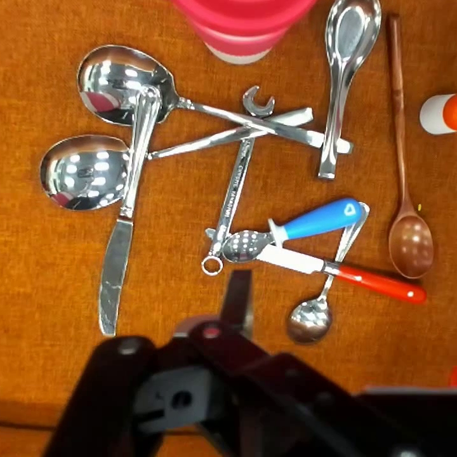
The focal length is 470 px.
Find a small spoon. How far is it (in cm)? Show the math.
Location: (409, 233)
Edges: (389, 53), (414, 278)
Size in pixels = sqrt((414 - 389)^2 + (278 - 53)^2) = 226 px
True size ≈ 21.1 cm
Depth = focal length * true size / size in pixels = 470 * 21.1 / 226 = 43.9 cm
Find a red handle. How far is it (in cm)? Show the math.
Location: (392, 287)
Edges: (339, 272), (425, 297)
Size in pixels = sqrt((425 - 339)^2 + (297 - 272)^2) = 90 px
True size ≈ 8.8 cm
Depth = focal length * true size / size in pixels = 470 * 8.8 / 90 = 46.0 cm
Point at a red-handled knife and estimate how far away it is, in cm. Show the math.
Location: (277, 256)
Edges: (261, 251), (425, 297)
Size in pixels = sqrt((425 - 261)^2 + (297 - 251)^2) = 170 px
True size ≈ 16.4 cm
Depth = focal length * true size / size in pixels = 470 * 16.4 / 170 = 45.3 cm
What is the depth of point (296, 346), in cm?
46.8
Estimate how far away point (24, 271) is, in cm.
43.1
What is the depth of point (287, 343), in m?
0.467
